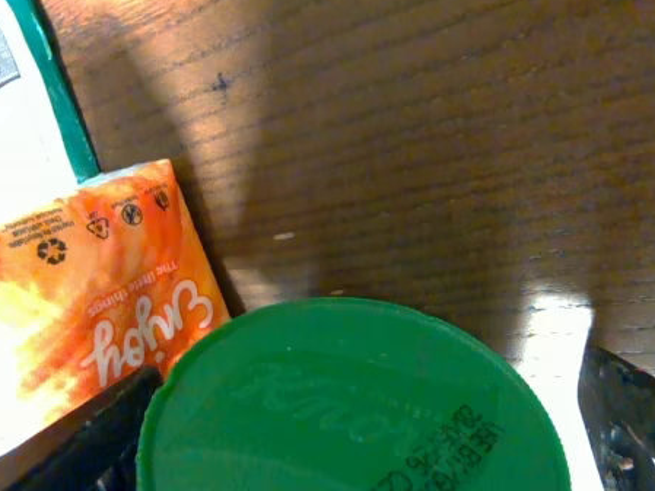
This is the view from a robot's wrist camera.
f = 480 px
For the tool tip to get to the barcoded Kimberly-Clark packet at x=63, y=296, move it 5 cm left, 3 cm up and 0 cm back.
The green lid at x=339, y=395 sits 3 cm from the gripper's fingertips.
